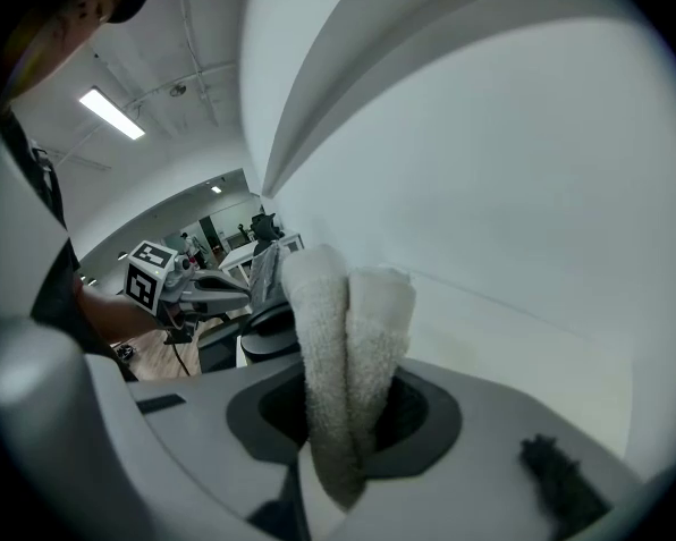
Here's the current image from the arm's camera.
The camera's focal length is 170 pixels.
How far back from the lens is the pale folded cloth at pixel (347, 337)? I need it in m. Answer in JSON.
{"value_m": 0.077}
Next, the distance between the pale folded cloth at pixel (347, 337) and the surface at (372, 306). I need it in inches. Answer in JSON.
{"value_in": 0.7}
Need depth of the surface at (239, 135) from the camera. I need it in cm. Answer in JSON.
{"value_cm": 223.6}
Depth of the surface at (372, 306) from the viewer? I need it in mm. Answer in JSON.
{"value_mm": 76}
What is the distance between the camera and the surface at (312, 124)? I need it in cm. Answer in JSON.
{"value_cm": 65.8}
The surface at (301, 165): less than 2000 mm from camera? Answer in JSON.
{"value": true}
